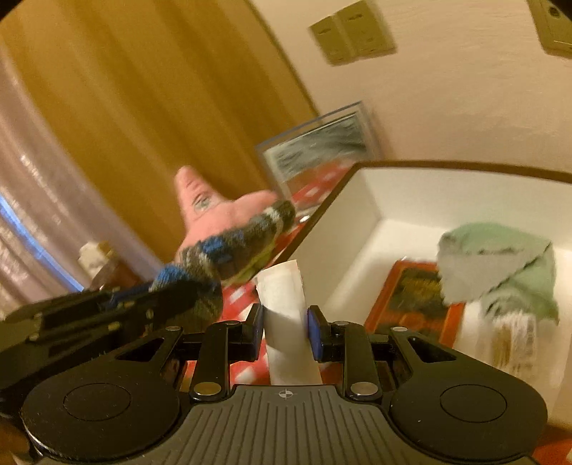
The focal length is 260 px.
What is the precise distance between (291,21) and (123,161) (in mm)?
433

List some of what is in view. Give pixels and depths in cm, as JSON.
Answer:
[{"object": "green cloth", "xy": [501, 258], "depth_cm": 21.2}]

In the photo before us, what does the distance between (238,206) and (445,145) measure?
14.27 inches

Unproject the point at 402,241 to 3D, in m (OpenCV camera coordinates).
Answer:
(0.171, -0.008, 0.366)

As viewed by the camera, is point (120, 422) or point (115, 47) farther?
point (115, 47)

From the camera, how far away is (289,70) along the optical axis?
50.7cm

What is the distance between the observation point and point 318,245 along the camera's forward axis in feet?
1.11

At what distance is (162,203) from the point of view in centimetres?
51.7

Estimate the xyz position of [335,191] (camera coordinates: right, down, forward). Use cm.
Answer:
(6.7, -7.6, 34.8)

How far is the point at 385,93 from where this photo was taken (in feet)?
1.17

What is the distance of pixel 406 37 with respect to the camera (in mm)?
238

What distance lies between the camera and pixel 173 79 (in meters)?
0.42

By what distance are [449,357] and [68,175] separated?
155.4cm

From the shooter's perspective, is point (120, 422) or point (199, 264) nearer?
point (120, 422)

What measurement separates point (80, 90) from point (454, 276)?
69.3 centimetres

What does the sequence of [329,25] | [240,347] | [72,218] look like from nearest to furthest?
[240,347] < [329,25] < [72,218]

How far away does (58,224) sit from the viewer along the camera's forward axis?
1.07 m

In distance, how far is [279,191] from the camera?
507 millimetres
